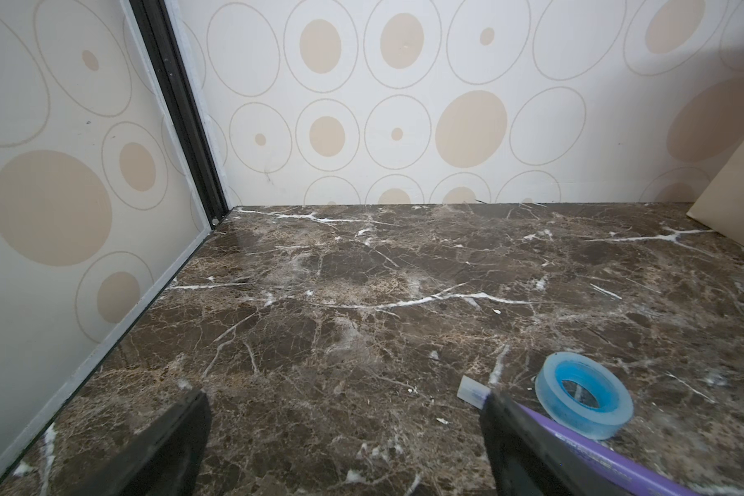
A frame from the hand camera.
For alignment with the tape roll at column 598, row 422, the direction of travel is right.
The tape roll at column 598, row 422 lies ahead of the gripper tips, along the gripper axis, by 0.044 m.
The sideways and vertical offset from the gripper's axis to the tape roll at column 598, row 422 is 0.156 m right and 0.079 m down.
